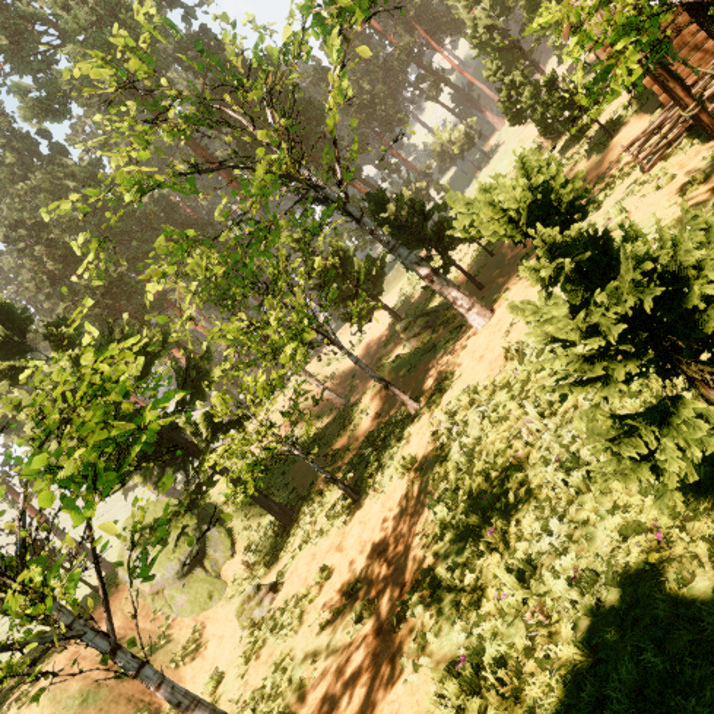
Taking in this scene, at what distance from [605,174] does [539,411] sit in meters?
12.4

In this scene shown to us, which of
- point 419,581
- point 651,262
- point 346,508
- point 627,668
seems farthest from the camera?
point 346,508

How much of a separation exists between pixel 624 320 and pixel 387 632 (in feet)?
23.5

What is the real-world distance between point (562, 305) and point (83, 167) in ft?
179

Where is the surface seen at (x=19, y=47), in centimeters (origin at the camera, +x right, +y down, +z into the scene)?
(-2915, -2697, 4235)

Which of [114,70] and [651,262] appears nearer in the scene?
[651,262]

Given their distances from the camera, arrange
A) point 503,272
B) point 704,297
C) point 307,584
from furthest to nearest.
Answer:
1. point 503,272
2. point 307,584
3. point 704,297

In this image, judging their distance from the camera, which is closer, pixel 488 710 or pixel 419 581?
pixel 488 710

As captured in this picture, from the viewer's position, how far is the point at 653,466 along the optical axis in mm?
3515

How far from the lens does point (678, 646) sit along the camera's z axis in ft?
11.5

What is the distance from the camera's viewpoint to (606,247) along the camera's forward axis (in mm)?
3257

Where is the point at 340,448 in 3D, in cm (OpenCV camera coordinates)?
(-62, 401, 2061)

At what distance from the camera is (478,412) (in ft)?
35.1

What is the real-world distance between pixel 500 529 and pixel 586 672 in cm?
276

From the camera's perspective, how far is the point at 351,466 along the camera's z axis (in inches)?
676

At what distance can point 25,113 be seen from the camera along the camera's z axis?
39.0 metres

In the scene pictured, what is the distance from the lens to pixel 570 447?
22.1 feet

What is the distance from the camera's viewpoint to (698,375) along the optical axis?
3.01 m

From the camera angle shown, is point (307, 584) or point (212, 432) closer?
point (307, 584)

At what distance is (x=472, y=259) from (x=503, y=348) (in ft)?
50.2

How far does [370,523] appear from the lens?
1248cm

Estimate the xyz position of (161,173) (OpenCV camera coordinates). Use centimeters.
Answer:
(-2617, -2492, 6473)

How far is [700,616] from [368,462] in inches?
480
